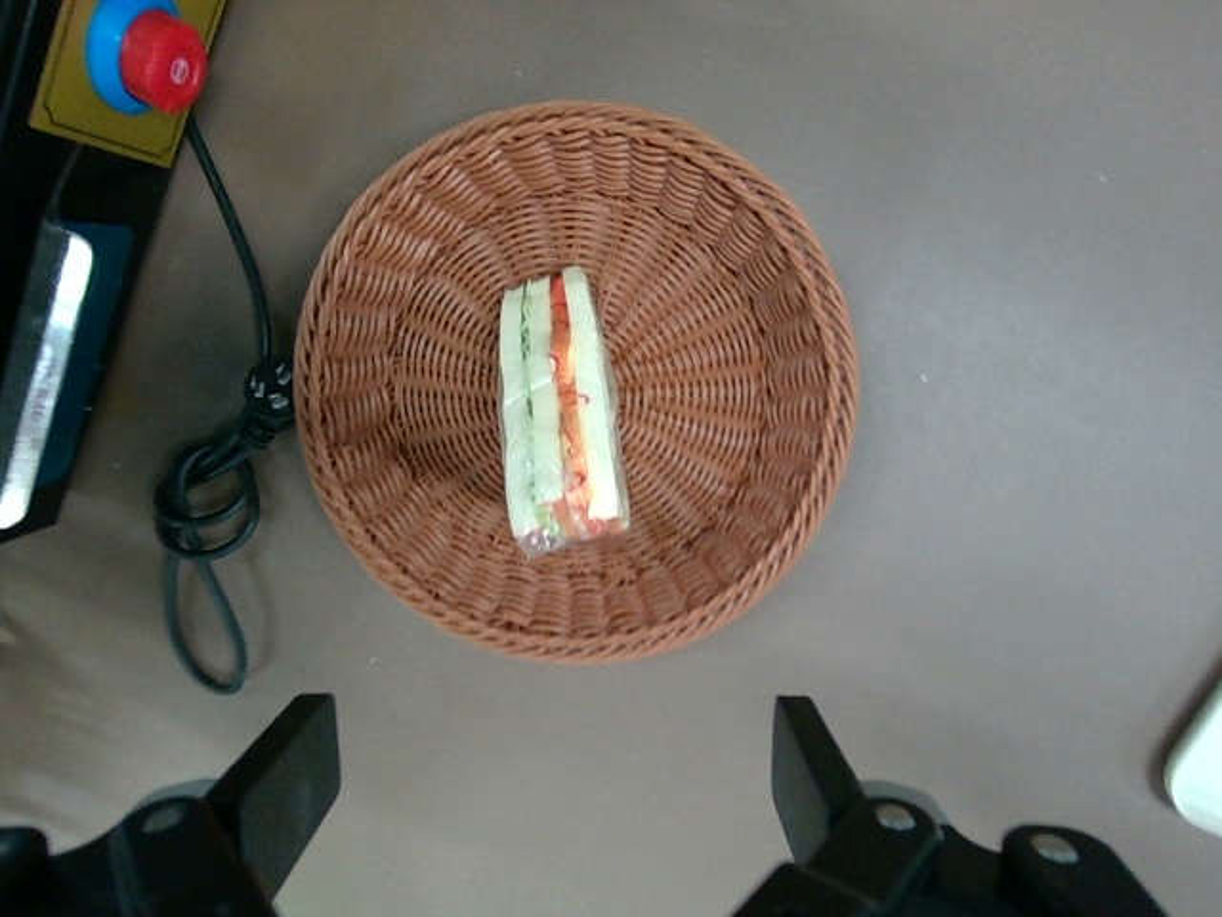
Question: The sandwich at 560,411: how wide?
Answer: Around 55 millimeters

